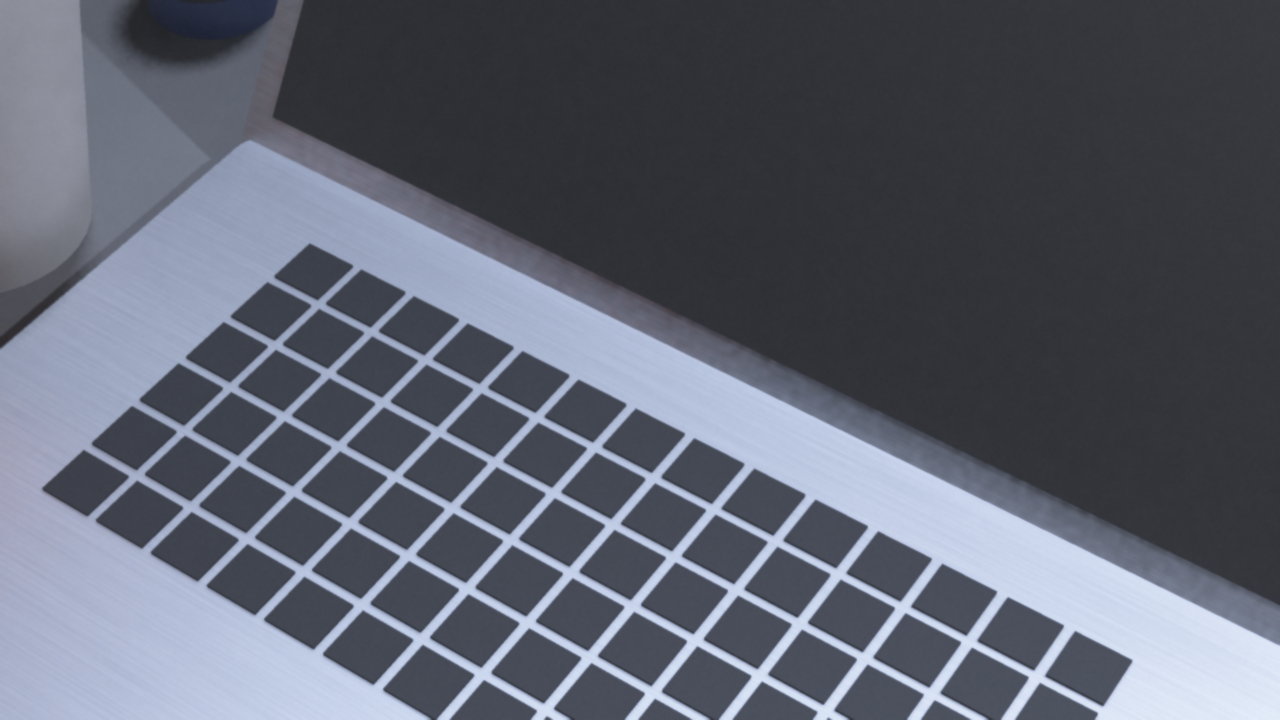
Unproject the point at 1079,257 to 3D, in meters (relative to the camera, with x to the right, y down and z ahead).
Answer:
(0.112, -0.026, 0.607)

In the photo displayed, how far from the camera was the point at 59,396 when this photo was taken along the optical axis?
2.145ft

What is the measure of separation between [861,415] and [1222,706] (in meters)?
0.123

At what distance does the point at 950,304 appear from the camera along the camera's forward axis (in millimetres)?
625

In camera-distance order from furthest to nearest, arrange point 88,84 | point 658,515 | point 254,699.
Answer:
point 88,84 → point 658,515 → point 254,699

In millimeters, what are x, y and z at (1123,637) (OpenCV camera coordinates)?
(121, 70, 600)

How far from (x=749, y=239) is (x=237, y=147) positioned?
6.72 inches

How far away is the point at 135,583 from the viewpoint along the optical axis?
24.04 inches

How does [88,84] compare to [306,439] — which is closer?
[306,439]

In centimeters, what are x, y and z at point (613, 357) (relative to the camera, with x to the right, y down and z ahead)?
(-0.7, -0.1, 66.4)

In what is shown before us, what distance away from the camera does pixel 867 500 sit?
630 mm

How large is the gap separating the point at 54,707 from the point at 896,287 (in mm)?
240

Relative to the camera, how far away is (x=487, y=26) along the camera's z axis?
26.71 inches

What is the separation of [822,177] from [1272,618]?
162 mm

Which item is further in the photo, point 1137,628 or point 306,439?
point 306,439

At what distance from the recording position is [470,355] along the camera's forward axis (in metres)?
0.663

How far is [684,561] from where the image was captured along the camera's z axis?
61.6 cm

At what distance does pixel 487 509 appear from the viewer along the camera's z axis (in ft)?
2.054

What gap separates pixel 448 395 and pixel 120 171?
14.9cm

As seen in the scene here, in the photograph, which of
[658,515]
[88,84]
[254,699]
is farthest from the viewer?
[88,84]

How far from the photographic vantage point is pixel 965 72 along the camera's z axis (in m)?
0.613
